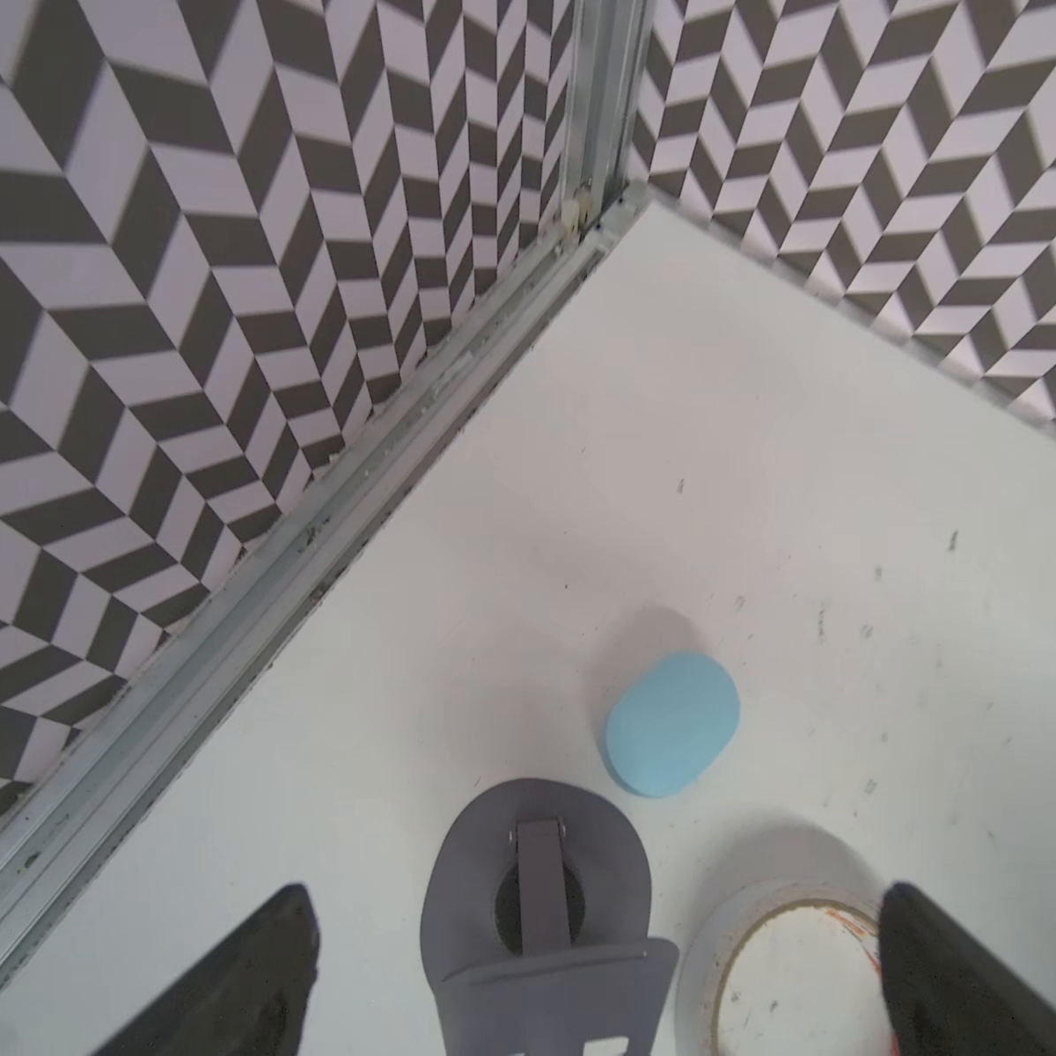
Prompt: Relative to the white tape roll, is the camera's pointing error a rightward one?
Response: no

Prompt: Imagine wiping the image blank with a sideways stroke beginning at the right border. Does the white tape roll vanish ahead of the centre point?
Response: yes

